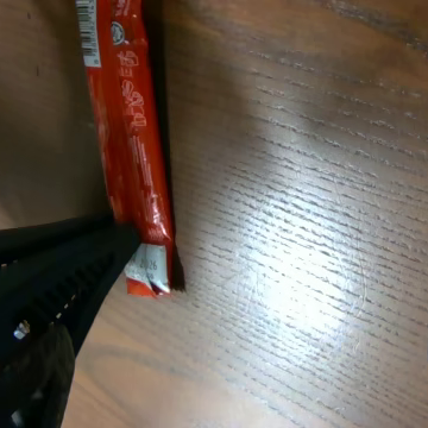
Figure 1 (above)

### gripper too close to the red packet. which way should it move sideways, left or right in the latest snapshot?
right

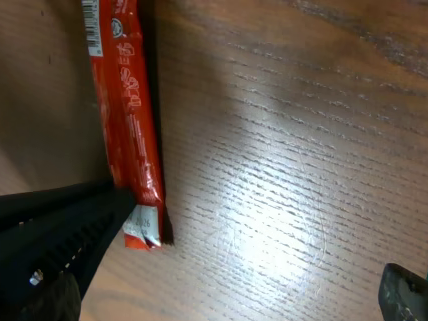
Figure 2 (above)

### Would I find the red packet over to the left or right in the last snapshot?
left

